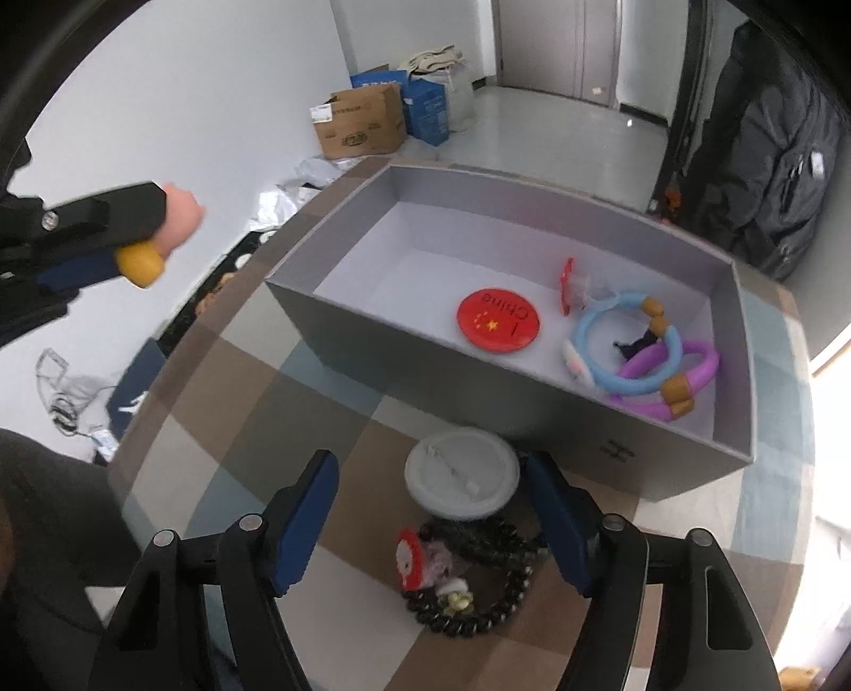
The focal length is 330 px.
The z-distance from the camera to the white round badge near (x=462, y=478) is 4.5 inches.
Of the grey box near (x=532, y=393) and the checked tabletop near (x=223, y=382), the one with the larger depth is the checked tabletop.
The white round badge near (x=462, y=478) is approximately 1.7 inches in width.
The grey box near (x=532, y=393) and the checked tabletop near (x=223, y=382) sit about 6.7 inches from each other.
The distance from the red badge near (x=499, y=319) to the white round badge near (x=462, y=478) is 3.2 inches.
